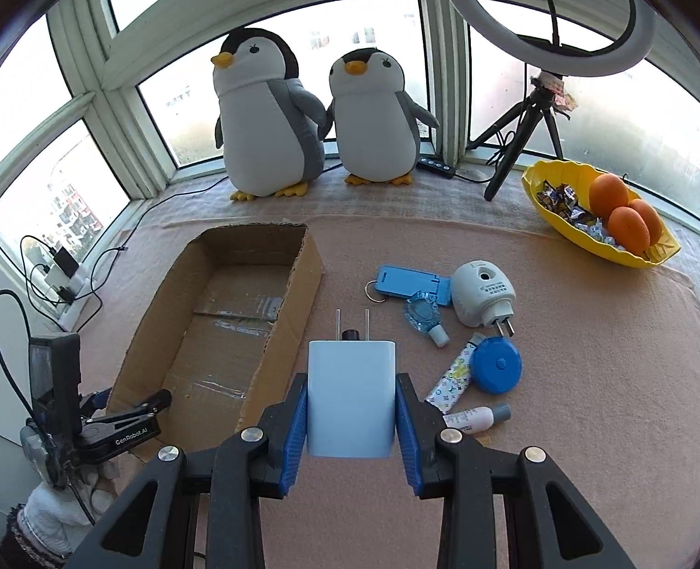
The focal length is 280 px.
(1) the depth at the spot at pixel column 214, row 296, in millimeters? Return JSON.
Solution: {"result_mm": 321}
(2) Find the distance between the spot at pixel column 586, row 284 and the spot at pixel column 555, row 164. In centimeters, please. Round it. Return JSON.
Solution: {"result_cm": 21}
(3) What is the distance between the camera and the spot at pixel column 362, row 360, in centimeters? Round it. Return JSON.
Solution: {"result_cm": 11}
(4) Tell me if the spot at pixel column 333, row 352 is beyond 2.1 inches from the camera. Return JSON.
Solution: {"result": true}
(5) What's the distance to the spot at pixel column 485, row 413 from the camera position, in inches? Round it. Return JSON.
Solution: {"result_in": 7}
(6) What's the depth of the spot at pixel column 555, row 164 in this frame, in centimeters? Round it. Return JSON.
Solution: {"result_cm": 33}
